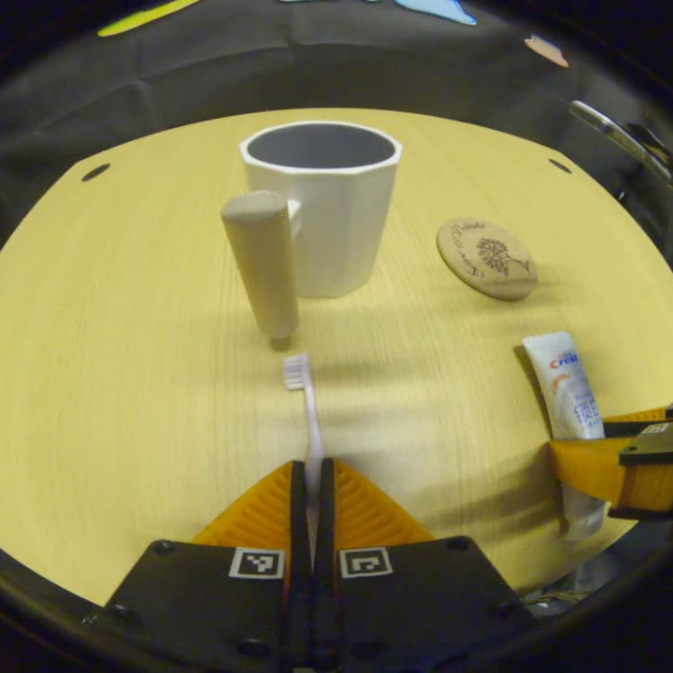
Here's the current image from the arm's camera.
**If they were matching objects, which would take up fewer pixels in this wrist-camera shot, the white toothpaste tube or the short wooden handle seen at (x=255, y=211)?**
the white toothpaste tube

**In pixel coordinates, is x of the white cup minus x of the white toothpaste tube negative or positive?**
negative

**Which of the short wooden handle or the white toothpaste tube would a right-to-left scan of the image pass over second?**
the short wooden handle

